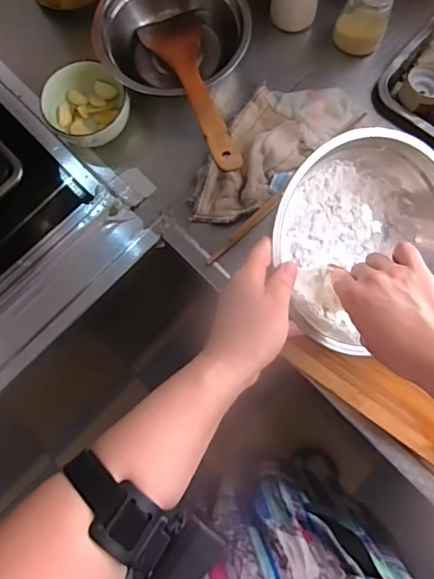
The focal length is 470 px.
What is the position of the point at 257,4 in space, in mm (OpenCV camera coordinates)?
(57, -407, 605)

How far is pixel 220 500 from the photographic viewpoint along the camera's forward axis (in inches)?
23.75

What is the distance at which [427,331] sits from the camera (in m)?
0.352

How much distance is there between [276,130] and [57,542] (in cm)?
45.9

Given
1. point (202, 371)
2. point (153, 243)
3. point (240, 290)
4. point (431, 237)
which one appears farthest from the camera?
point (153, 243)

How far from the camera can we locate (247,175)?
1.780 feet

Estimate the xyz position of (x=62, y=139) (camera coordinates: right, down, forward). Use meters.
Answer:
(-0.202, -0.199, 0.585)

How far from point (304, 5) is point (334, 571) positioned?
617mm

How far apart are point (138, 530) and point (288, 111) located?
1.569ft

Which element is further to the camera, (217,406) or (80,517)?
(217,406)

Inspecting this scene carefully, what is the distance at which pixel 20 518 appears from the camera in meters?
0.303

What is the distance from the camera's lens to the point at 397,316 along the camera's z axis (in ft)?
1.198

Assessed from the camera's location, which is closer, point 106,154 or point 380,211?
point 380,211

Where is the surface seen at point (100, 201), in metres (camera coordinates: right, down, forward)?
(-0.144, -0.113, 0.568)

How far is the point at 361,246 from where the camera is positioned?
515 mm

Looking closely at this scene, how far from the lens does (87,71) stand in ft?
1.889

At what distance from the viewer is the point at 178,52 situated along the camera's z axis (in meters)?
0.559

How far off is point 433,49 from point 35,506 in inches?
26.47

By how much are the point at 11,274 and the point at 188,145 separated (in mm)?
273

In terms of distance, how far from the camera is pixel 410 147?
0.437m

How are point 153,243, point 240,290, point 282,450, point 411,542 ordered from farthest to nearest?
point 282,450, point 411,542, point 153,243, point 240,290

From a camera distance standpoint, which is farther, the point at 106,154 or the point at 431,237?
the point at 106,154

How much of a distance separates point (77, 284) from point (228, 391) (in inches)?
11.24
